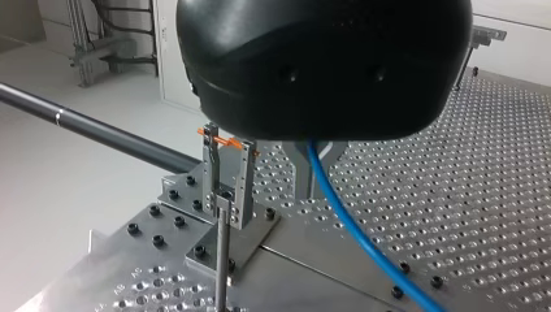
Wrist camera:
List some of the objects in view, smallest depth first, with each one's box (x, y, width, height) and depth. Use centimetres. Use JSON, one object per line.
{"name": "black bolt", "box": [391, 286, 13, 13], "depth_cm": 35.3}
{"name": "black bolt", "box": [194, 244, 13, 15], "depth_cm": 35.4}
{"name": "black bolt", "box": [430, 276, 13, 13], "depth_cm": 36.1}
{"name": "black bolt", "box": [152, 235, 13, 12], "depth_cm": 36.6}
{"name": "black bolt", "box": [127, 224, 12, 11], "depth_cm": 37.4}
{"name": "black bolt", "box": [174, 216, 12, 12], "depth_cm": 39.0}
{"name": "black bolt", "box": [265, 208, 11, 13], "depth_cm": 41.0}
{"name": "black pipe", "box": [0, 83, 200, 90], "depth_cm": 53.7}
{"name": "white cabinet", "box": [156, 0, 44, 112], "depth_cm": 188.3}

